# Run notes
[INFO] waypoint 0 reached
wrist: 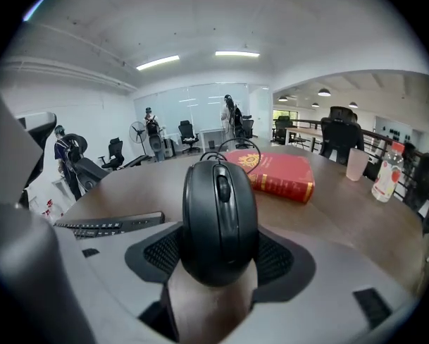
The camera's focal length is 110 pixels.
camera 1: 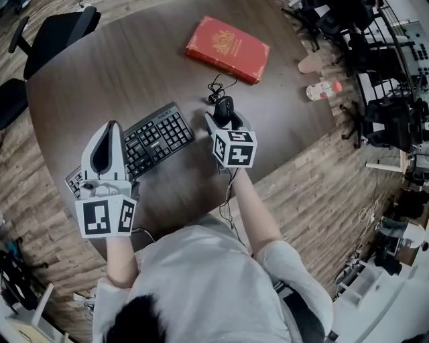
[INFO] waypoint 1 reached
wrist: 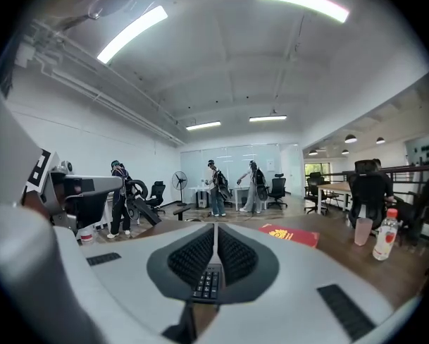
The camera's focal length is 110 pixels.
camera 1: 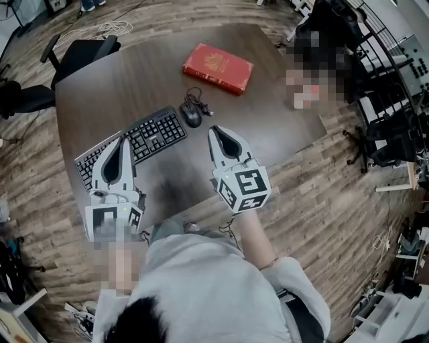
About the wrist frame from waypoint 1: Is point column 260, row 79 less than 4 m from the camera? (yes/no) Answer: Yes.
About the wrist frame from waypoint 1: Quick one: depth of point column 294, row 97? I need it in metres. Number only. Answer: 2.61
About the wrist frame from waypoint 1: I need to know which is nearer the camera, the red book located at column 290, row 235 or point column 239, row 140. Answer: red book located at column 290, row 235
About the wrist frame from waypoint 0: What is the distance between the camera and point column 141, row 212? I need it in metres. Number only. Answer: 0.22
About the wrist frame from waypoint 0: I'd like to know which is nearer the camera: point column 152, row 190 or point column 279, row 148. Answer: point column 152, row 190
